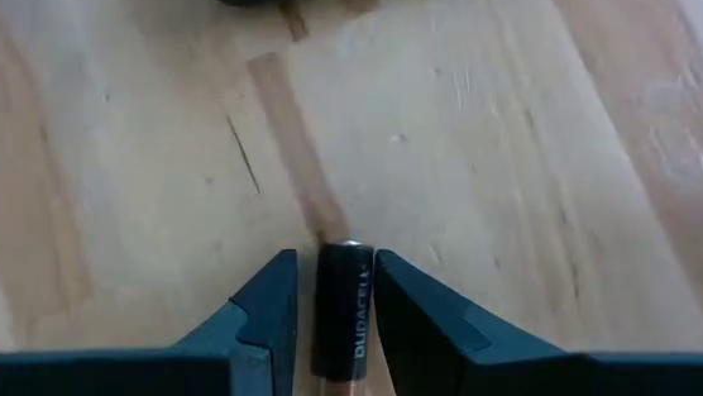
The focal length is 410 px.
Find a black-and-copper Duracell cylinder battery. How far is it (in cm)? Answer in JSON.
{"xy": [347, 257], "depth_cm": 10.1}
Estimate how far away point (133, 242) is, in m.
0.12
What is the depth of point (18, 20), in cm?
12.5
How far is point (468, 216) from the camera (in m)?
0.11
